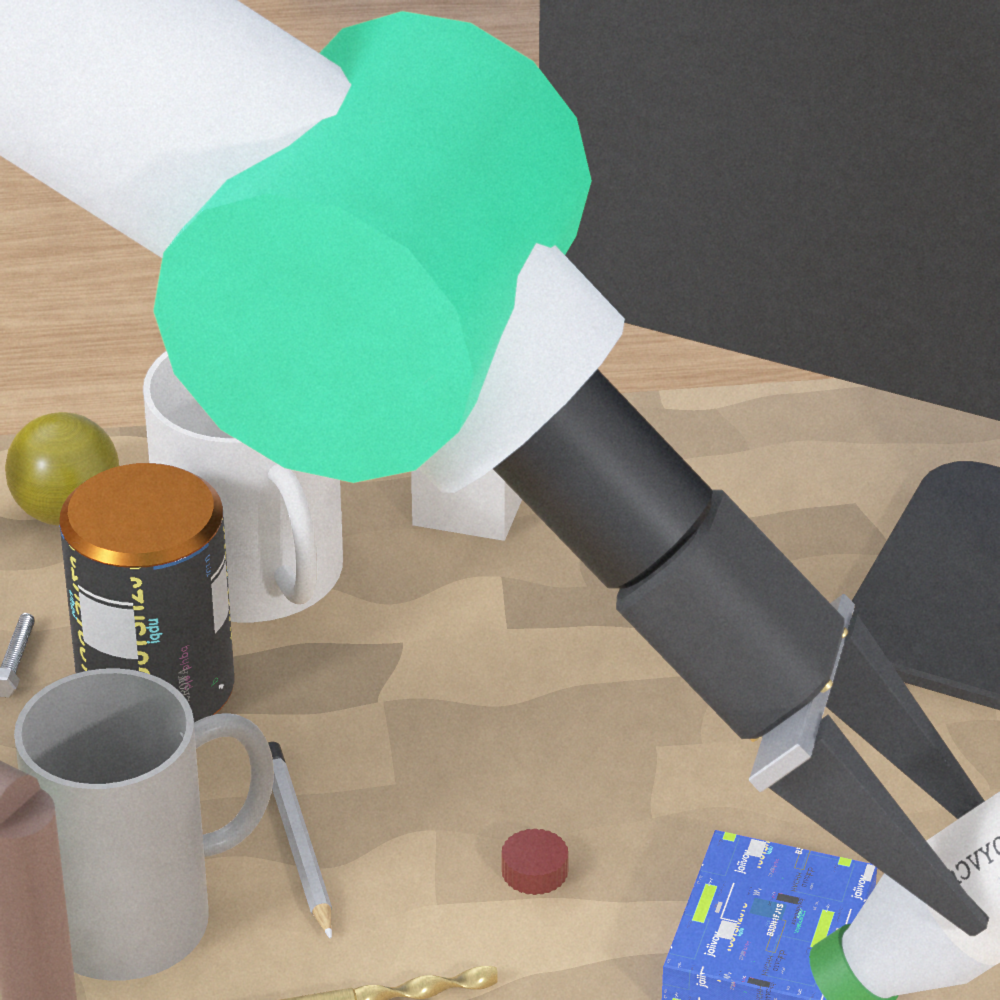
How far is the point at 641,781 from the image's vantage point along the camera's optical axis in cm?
151.4

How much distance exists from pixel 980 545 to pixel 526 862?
1.042 feet

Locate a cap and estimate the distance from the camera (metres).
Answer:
(534,861), 1.456 metres

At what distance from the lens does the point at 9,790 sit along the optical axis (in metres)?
0.82

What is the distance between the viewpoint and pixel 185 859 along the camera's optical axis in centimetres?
139.6

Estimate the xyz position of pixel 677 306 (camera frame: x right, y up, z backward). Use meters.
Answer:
(0.086, 0.094, -1.597)

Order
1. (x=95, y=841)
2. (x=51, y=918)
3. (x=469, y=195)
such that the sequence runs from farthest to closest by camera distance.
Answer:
(x=95, y=841)
(x=469, y=195)
(x=51, y=918)

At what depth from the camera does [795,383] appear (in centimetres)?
175.4

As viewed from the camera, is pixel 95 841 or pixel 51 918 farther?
pixel 95 841

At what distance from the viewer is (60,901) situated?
84.2 cm

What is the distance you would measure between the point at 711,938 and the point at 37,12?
58.8 centimetres

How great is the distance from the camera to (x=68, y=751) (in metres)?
1.42

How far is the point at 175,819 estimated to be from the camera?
1377mm

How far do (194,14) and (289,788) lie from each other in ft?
1.92

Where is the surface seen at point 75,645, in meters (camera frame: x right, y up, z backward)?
(-0.196, -0.067, -1.526)

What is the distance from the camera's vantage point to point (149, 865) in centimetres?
138.0

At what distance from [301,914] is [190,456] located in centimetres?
23.2

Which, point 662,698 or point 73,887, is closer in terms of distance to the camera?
point 73,887
